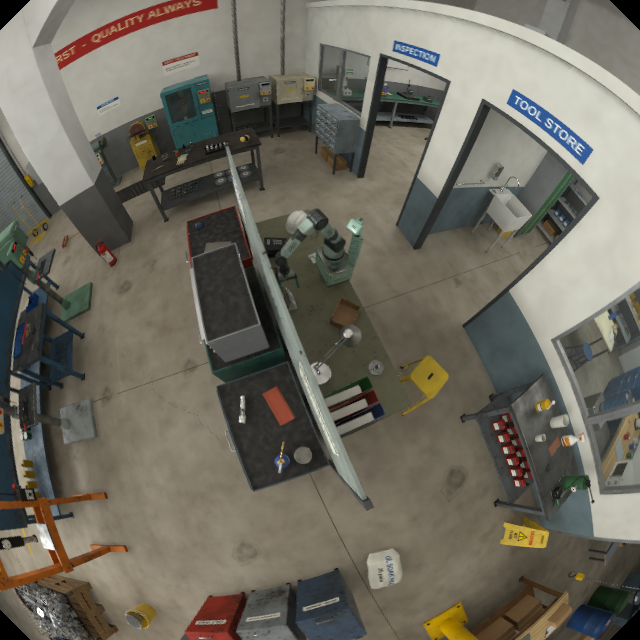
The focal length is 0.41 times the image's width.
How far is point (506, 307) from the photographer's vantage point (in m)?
2.114

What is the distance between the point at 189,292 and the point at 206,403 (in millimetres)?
1338

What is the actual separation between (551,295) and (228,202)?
418.0 centimetres

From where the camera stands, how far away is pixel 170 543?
1.631m

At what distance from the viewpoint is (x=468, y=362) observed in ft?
8.728

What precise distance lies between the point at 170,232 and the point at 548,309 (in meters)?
4.619

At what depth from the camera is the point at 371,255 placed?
320.2 cm

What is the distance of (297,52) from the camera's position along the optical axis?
128.34 inches

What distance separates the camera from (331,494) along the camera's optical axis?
203.8cm

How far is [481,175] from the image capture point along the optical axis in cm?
255.3

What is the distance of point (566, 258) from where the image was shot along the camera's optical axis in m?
1.324

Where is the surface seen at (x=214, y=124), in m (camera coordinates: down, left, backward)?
(-3.696, 1.995, -3.659)

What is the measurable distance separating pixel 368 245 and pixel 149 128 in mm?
4674

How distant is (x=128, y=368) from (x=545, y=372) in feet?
14.353

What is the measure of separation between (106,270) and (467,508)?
5.594 metres

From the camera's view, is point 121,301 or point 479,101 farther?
point 121,301

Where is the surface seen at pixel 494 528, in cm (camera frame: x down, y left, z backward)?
(238.4, -199.6, -180.3)

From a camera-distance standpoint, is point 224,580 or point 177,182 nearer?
point 224,580

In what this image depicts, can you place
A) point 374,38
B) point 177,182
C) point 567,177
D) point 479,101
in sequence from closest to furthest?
point 479,101, point 374,38, point 567,177, point 177,182

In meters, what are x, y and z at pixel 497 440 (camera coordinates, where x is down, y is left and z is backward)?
(1.254, -1.847, -2.062)

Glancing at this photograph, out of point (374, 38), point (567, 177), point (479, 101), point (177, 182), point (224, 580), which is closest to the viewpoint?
point (479, 101)

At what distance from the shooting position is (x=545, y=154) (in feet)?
7.773

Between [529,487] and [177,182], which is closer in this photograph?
[529,487]
